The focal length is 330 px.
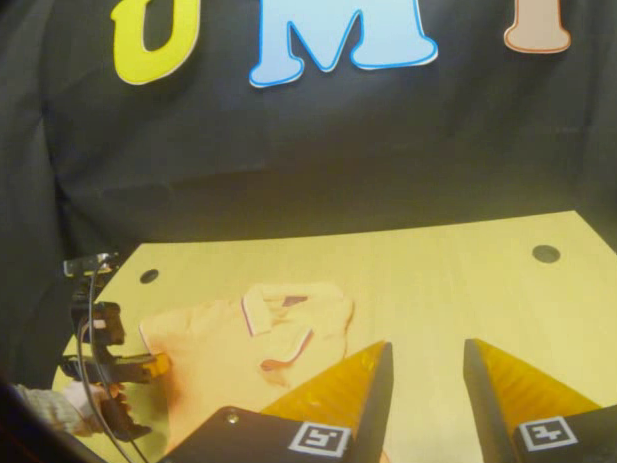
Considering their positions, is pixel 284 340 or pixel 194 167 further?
pixel 194 167

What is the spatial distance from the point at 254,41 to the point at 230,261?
540 mm

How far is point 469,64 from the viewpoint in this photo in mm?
458

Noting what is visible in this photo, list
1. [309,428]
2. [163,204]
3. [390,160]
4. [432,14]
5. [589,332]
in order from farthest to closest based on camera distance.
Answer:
[163,204] → [390,160] → [432,14] → [589,332] → [309,428]

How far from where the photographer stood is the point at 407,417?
312 mm

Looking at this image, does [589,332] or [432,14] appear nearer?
[589,332]

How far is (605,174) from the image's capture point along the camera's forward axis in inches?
17.13

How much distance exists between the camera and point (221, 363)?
449 millimetres

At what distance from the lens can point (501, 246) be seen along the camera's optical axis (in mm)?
529

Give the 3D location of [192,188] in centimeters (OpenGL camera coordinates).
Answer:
(-30.8, 11.4, -79.2)

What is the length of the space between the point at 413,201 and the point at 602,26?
0.594 m

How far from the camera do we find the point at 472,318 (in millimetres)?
412

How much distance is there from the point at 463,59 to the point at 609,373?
0.631 meters

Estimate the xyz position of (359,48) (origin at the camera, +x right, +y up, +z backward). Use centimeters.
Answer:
(6.7, 38.5, -50.9)

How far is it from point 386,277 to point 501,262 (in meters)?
0.212

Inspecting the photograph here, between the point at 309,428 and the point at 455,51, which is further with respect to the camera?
the point at 455,51

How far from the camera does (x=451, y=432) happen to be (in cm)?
27.3

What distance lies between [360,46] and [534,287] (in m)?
0.582

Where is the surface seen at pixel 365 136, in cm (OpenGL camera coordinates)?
(10.5, 21.2, -60.2)

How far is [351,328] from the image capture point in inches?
18.57

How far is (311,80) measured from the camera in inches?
22.52

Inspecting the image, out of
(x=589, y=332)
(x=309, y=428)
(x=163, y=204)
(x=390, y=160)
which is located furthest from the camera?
(x=163, y=204)

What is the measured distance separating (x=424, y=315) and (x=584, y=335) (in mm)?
243
